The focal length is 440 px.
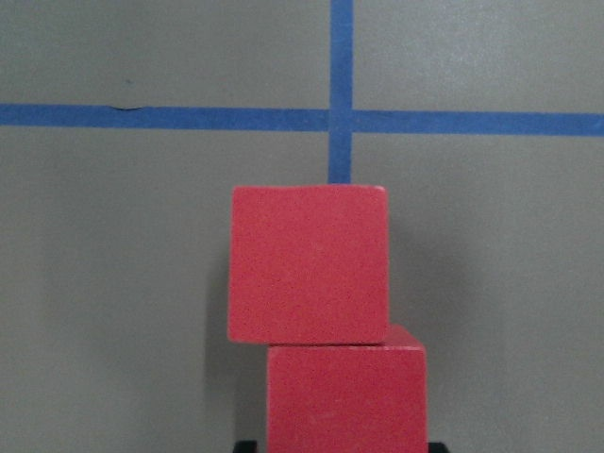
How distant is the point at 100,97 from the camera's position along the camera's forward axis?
0.20 meters

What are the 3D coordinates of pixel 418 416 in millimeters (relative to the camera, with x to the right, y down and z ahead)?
(34, 56, 128)

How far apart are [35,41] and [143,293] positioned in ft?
0.42

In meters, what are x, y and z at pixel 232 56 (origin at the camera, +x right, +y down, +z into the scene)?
(-0.031, -0.076, 0.195)

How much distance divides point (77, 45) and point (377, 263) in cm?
17.1

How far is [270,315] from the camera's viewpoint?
0.13 meters

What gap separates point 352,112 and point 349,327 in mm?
100

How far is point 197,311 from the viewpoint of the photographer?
18.9cm

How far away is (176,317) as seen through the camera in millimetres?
190

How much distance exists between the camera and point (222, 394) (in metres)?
0.19

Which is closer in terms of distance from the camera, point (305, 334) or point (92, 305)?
point (305, 334)

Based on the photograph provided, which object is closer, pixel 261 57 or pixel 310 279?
pixel 310 279

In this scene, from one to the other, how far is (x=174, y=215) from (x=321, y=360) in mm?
98

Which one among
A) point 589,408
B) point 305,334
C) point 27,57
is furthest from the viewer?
point 27,57

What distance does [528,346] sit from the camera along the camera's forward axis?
182 mm

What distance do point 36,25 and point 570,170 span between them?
248 millimetres

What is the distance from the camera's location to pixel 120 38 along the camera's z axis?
0.20 metres

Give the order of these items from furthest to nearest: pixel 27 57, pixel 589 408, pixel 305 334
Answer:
pixel 27 57 > pixel 589 408 > pixel 305 334

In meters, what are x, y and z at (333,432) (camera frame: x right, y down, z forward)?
(0.009, 0.061, 0.129)

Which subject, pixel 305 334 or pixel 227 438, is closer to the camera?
pixel 305 334

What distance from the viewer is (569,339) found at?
181 millimetres

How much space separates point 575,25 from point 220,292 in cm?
19.4

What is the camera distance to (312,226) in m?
0.14
